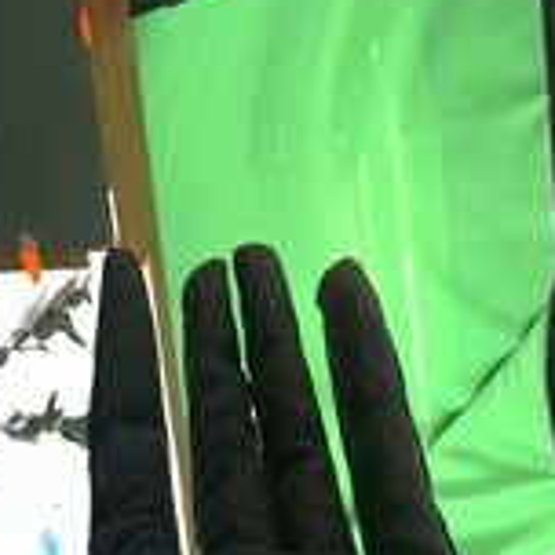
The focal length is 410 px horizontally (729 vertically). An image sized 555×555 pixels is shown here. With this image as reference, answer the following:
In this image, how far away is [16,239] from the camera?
0.815 ft

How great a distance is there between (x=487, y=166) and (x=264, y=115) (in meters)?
0.72

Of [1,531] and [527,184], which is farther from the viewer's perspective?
[527,184]

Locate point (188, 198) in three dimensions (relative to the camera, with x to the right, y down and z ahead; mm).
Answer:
(-280, -137, 1332)

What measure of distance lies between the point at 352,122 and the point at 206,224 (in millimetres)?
497

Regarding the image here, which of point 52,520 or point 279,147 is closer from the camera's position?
point 52,520

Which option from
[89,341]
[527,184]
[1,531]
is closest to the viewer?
[1,531]

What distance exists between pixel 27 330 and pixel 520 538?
4.720 feet

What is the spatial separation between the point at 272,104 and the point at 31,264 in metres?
1.10

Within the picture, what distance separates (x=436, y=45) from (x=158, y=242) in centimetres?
112.6

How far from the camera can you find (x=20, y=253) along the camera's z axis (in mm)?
250

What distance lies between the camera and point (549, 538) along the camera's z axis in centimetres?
123.9

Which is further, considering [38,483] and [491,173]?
[491,173]

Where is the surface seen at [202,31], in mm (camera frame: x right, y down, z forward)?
(-227, -423, 1306)

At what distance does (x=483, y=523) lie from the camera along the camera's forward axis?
1260 millimetres

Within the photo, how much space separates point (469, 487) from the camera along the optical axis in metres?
1.26

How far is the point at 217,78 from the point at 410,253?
682 millimetres

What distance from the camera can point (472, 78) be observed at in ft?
4.32

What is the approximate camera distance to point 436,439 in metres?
1.27

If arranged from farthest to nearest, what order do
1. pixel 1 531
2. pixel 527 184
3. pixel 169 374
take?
1. pixel 527 184
2. pixel 169 374
3. pixel 1 531

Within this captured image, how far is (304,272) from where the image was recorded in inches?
51.75

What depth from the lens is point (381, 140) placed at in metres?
1.32

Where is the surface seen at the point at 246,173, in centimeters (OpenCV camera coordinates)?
(-9.5, -18.2, 131.8)
